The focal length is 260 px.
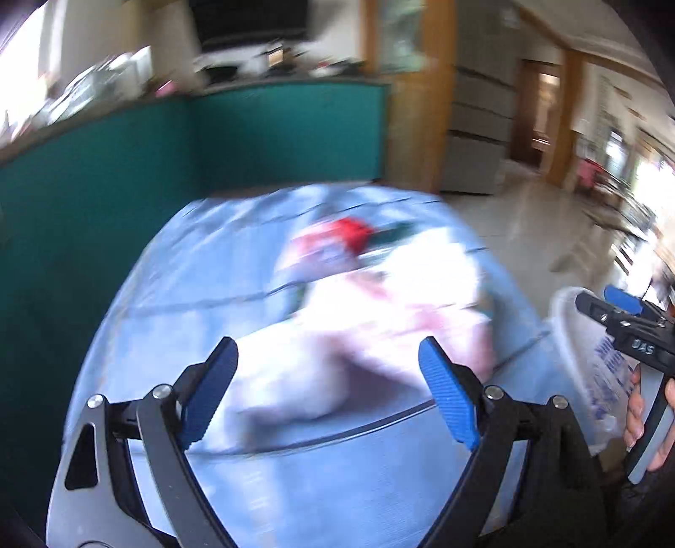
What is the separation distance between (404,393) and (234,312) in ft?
0.609

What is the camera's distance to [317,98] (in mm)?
1380

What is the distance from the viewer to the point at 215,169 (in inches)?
61.38

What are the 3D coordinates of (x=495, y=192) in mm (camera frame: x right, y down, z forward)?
(1451, -682, 1821)

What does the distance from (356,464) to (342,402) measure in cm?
5.4

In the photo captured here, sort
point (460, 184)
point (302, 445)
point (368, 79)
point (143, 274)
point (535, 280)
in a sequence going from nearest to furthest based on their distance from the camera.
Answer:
point (302, 445) → point (143, 274) → point (535, 280) → point (368, 79) → point (460, 184)

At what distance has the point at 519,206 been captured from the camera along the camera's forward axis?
1769 millimetres

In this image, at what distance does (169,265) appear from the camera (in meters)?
0.321

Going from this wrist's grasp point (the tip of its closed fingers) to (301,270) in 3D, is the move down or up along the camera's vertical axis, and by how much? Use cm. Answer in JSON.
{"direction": "up", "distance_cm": 3.6}

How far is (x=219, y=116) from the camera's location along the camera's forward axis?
1336mm

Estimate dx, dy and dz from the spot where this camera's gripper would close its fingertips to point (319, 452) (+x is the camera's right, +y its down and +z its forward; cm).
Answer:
(-0.5, 9.8, 2.6)

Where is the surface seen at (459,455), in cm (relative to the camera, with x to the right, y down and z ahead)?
(10.3, 14.3, 14.4)

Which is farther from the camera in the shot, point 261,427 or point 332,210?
point 332,210

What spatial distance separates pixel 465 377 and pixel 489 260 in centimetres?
32.8

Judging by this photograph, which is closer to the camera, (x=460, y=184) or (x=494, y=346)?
(x=494, y=346)

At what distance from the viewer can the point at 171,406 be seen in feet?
0.200

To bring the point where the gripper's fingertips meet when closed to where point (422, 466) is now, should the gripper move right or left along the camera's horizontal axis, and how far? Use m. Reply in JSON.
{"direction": "right", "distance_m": 0.072}

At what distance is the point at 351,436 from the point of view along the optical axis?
16.6cm

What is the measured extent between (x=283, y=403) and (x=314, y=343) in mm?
47

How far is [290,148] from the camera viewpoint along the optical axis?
1572mm

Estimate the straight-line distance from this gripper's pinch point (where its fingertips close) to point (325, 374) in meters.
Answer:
0.054

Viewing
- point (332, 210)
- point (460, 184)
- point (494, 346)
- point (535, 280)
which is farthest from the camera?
point (460, 184)

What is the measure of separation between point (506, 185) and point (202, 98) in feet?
9.383

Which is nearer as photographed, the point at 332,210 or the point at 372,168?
the point at 332,210

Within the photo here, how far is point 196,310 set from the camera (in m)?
0.262

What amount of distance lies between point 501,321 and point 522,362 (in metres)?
0.059

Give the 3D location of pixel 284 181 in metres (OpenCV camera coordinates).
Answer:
(-0.294, -0.623, 1.724)
